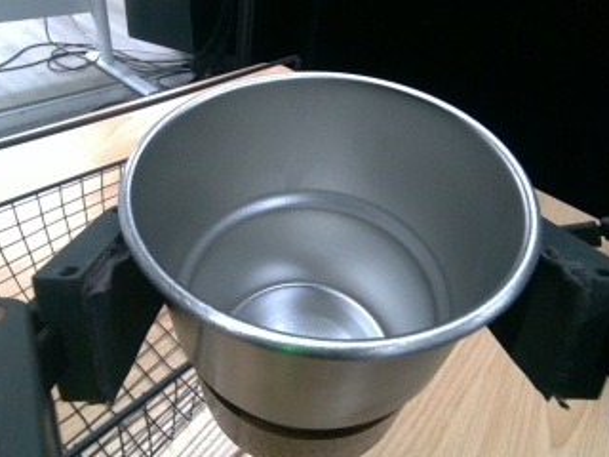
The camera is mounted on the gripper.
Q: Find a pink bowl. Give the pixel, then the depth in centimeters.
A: No pink bowl in view, so I can't say.
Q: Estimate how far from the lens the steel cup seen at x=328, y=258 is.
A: Somewhere near 13.6 cm.
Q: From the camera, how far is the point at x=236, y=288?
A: Estimated at 12.9 cm.
